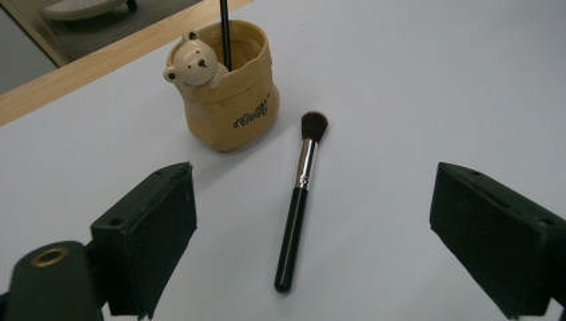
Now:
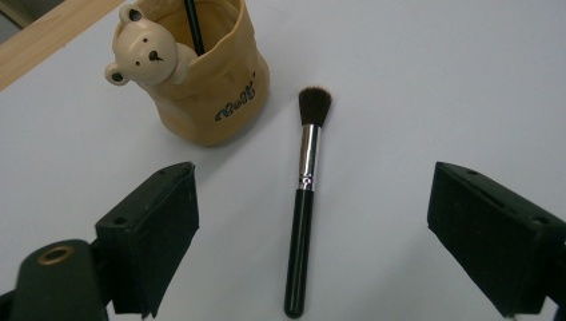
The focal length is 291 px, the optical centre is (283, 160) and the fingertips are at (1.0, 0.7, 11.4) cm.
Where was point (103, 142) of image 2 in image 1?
[135, 144]
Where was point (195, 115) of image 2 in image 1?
[218, 120]
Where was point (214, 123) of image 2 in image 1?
[232, 129]
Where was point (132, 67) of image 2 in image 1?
[185, 69]
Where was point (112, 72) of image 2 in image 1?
[169, 73]
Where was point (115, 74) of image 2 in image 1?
[170, 74]
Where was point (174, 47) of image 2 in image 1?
[215, 61]
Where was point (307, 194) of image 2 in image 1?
[302, 192]
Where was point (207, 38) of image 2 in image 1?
[235, 65]
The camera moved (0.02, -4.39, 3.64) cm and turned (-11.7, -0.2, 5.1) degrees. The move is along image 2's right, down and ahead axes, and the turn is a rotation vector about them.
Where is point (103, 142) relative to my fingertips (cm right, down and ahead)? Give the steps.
Match in image 1: (135, 144)
Lens distortion: small
With the camera's turn undone = (135, 144) rotated by (11.7, 0.2, -5.1) degrees = (129, 97)
Disparity in y = 97 - 142 = -45 px
Pixels from centre = 97 - 160 = -63 px
Depth = (focal length * move down - pixels from centre * move ahead) / disparity = (291 * (-4.39) - (-63) * 3.64) / (-45) = (-1277.49 - (-229.32)) / (-45) = -1048.17 / (-45) = 23.3 cm
Right of the camera ~ -14.6 cm
Down from the camera ~ -1.4 cm
From the fingertips = (right, down, depth) - fingertips = (-14.6, -1.4, 23.3) - (1.0, 0.7, 11.4) = (-15.6, -2.1, 11.9) cm
Between the fingers? no
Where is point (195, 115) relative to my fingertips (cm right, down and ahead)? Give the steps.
Match in image 1: (218, 120)
Lens distortion: small
With the camera's turn undone = (218, 120) rotated by (11.7, 0.2, -5.1) degrees = (210, 63)
Disparity in y = 63 - 115 = -52 px
Pixels from centre = 63 - 160 = -97 px
Depth = (focal length * move down - pixels from centre * move ahead) / disparity = (291 * (-4.39) - (-97) * 3.64) / (-52) = (-1277.49 - (-353.08)) / (-52) = -924.41 / (-52) = 17.8 cm
Right of the camera = (x - centre x) * depth / focal length = (195 - 283) * 17.8 / 291 = -5.4 cm
Down from the camera = (y - centre y) * depth / focal length = (115 - 160) * 17.8 / 291 = -2.8 cm
From the fingertips = (right, down, depth) - fingertips = (-5.4, -2.8, 17.8) - (1.0, 0.7, 11.4) = (-6.4, -3.5, 6.4) cm
Between the fingers? no
